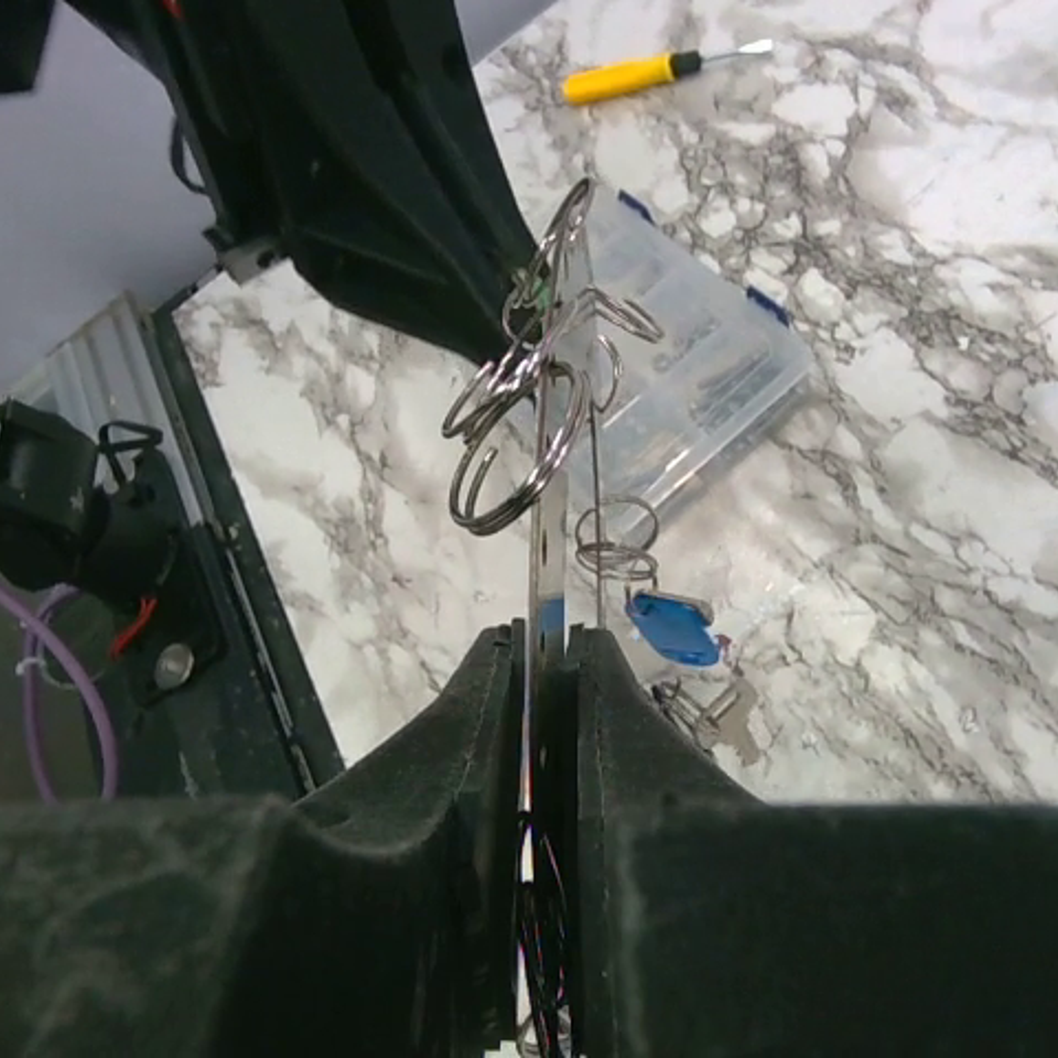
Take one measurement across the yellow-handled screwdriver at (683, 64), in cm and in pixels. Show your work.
Real size ≈ 14.8 cm
Edges: (563, 93), (773, 43)
Size in the image = √((773 - 563)² + (93 - 43)²) = 216 px
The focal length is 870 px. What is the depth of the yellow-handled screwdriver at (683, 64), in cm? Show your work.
Depth = focal length × real size / size in the image = 870 × 14.8 / 216 = 59.6 cm
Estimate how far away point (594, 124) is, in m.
0.609
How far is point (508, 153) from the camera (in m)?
0.633
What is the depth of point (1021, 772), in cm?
35.5
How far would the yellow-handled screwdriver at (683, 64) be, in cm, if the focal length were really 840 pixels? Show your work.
Depth = focal length × real size / size in the image = 840 × 14.8 / 216 = 57.6 cm
